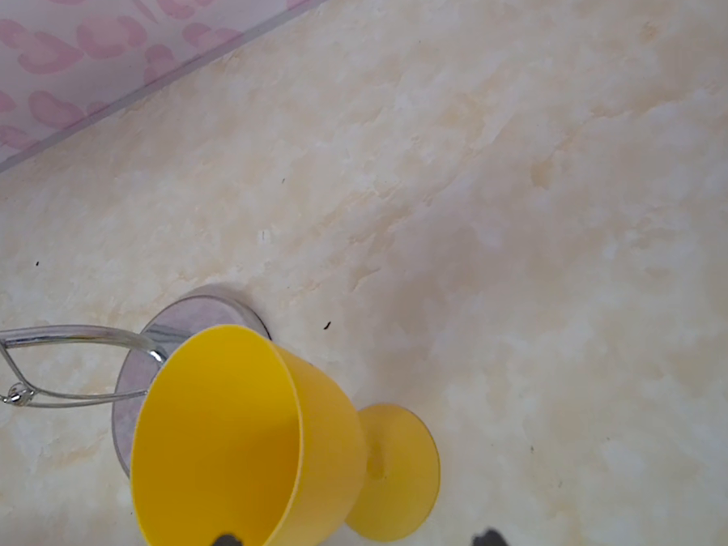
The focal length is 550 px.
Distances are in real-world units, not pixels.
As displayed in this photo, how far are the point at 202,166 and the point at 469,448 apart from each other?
342 millimetres

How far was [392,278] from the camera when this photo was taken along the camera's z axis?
386mm

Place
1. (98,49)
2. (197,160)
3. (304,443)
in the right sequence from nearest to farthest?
(304,443)
(197,160)
(98,49)

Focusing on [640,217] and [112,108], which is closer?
[640,217]

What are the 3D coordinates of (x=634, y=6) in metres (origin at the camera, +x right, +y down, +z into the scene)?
(0.186, -0.172, 0.374)

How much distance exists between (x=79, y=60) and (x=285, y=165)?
1.007 ft

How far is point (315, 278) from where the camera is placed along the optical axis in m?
0.414

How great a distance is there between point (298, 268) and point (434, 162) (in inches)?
5.07

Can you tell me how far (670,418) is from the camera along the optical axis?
0.290m

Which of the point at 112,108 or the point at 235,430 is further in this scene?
the point at 112,108

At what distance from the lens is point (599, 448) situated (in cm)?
29.9

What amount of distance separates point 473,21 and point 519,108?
92 millimetres

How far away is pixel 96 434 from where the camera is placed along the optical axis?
45.9 centimetres

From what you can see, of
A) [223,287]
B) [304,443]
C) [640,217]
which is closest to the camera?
[304,443]

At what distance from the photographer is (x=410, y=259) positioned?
0.385m

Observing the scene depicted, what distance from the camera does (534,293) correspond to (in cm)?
34.1

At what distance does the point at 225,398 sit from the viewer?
0.252 meters

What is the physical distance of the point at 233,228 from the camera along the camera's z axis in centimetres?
46.8

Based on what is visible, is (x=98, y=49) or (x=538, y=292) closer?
(x=538, y=292)

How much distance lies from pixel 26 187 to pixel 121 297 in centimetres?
25.0

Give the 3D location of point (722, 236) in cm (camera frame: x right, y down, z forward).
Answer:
(19.9, -1.9, 30.7)

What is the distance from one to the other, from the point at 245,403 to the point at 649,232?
0.246 m

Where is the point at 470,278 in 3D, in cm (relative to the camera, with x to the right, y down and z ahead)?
(7.0, 0.3, 36.2)
